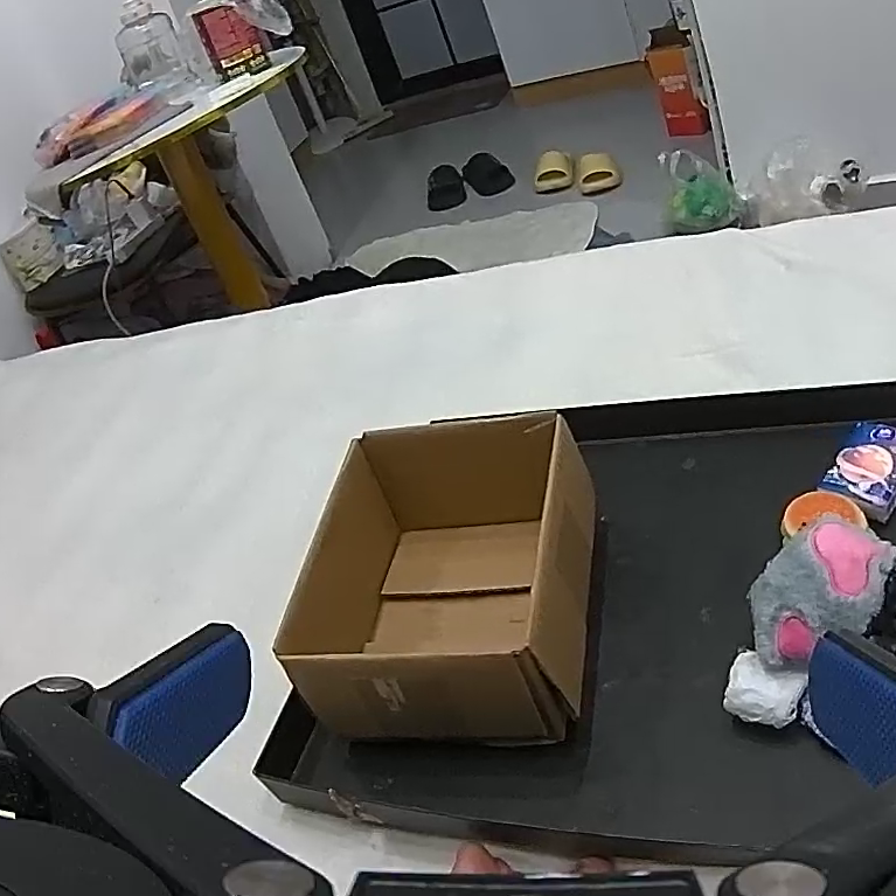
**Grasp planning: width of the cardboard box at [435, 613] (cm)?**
16.2 centimetres

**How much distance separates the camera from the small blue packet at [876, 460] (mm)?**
496 millimetres

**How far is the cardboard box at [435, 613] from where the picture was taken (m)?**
0.532 metres

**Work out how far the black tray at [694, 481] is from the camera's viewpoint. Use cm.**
56.5 centimetres

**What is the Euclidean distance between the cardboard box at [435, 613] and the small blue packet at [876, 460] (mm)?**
286 millimetres

